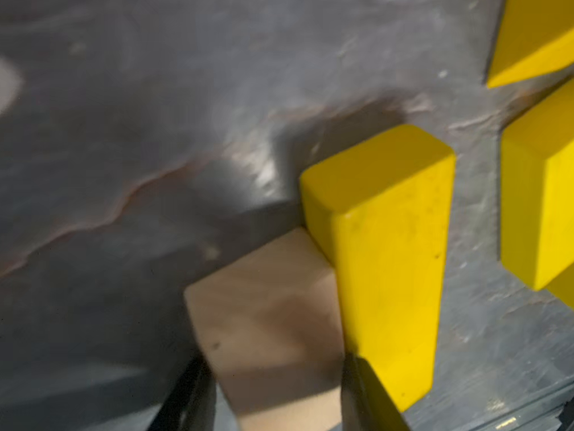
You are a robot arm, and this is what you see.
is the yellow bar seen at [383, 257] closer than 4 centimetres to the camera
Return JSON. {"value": false}
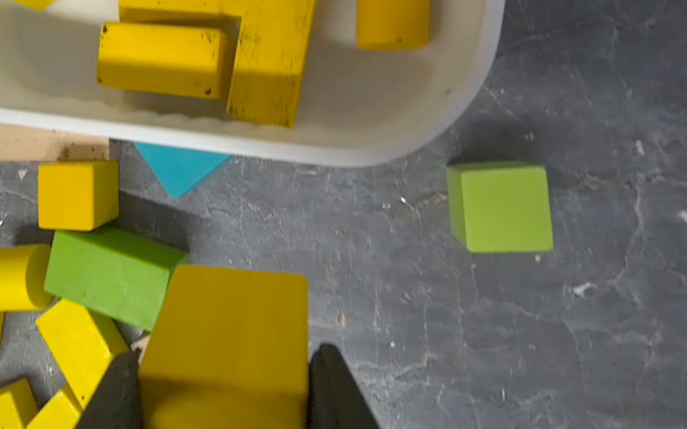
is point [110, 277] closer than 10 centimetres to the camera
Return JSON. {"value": false}
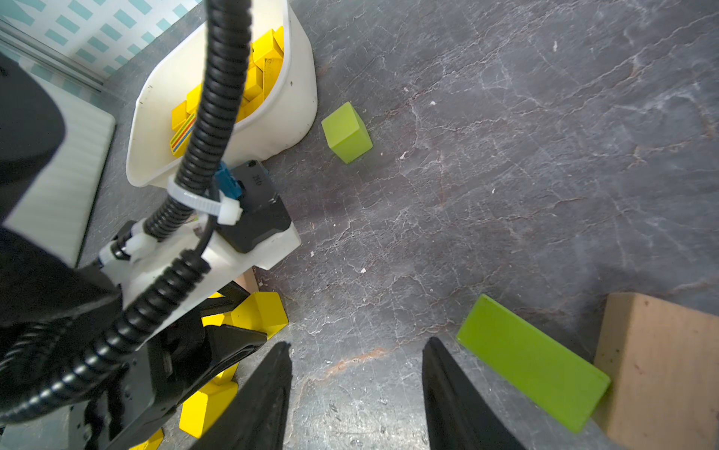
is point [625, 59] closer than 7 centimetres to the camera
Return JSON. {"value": false}
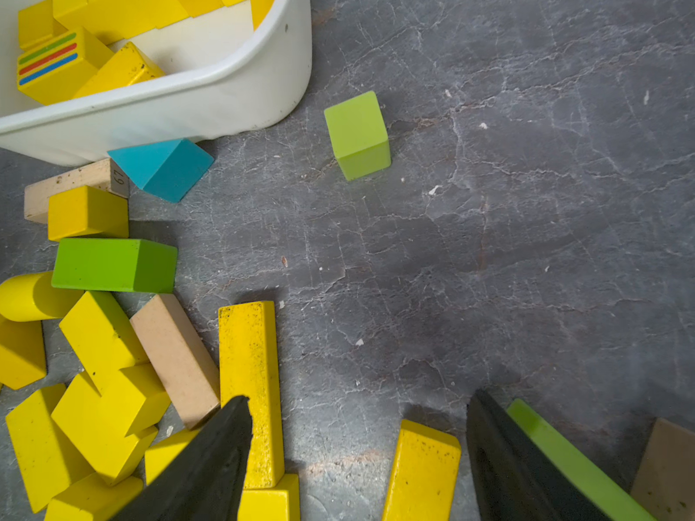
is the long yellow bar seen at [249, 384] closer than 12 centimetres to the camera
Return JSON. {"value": false}
